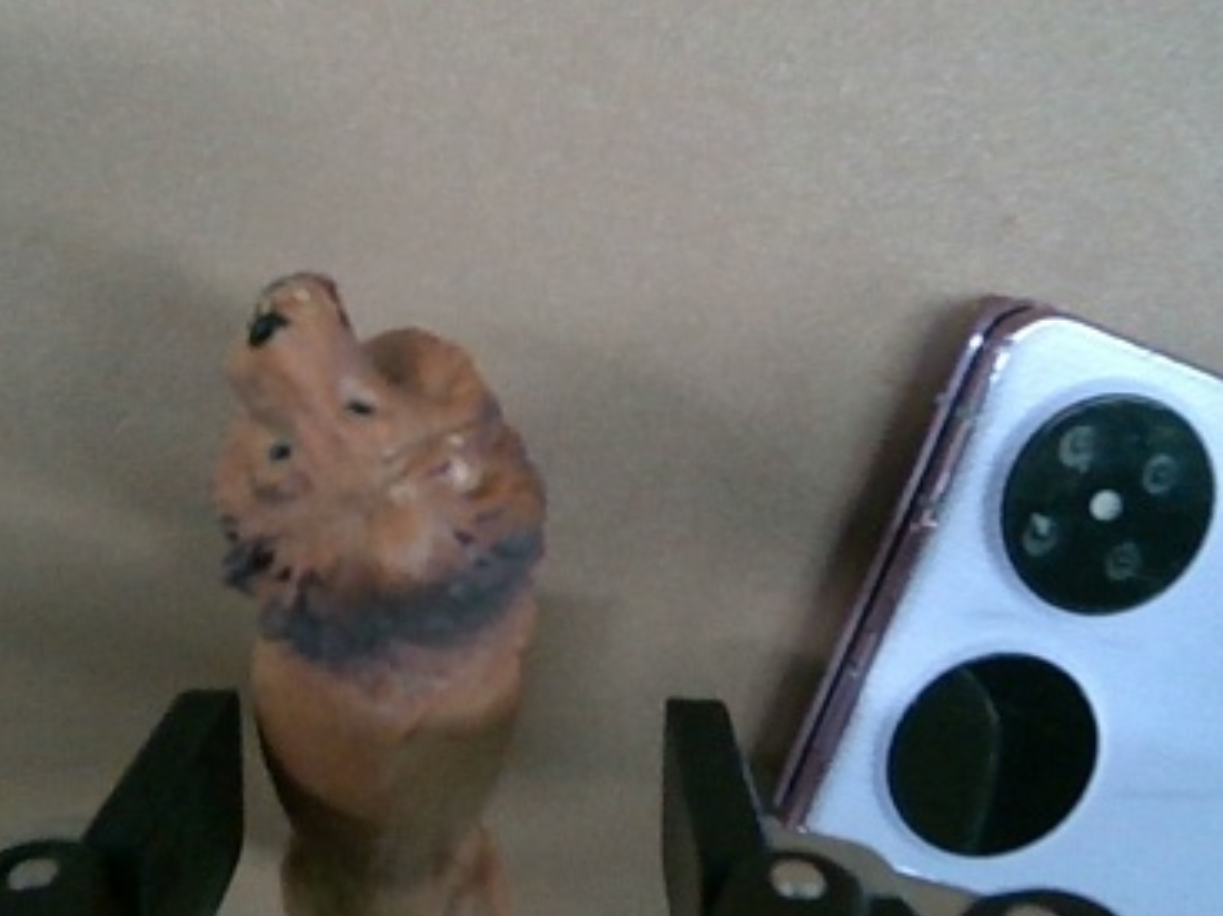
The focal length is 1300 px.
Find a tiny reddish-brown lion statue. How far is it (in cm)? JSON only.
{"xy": [374, 591], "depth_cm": 11.6}
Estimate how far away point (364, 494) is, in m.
0.116
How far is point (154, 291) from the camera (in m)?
0.175
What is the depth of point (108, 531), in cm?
17.9
